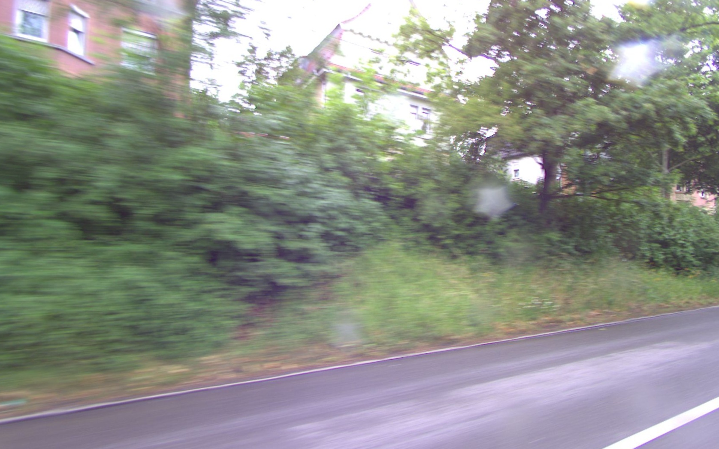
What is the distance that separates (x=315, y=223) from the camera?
712cm

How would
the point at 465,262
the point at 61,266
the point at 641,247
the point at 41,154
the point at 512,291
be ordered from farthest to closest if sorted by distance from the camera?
the point at 641,247
the point at 465,262
the point at 512,291
the point at 41,154
the point at 61,266

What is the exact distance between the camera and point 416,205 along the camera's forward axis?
1021 cm

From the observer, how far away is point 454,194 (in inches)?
432

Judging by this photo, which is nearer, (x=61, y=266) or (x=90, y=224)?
(x=61, y=266)

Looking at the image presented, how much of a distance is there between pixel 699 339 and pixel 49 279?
387 inches

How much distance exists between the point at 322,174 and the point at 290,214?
1.93 meters

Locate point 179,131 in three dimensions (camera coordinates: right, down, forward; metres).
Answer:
(-2.62, -1.29, 6.14)

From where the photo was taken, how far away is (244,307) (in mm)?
6161

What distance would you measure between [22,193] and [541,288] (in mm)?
9761

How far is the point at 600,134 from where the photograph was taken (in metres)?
9.64

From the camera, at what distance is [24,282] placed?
15.3 ft

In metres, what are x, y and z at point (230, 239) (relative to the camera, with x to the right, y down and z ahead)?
(-1.84, 0.21, 6.02)

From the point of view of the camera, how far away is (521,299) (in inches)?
358

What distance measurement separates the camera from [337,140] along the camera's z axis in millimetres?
8947

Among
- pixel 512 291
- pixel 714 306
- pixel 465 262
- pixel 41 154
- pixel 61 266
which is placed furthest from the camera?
pixel 714 306

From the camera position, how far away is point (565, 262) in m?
11.7

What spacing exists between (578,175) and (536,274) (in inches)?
98.9

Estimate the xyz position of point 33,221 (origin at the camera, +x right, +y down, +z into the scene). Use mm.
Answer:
(-3894, -35, 5008)

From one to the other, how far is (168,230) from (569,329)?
7.60 meters

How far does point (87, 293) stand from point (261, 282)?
7.77ft

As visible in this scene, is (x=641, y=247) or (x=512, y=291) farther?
(x=641, y=247)

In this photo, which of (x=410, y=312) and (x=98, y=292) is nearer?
(x=98, y=292)
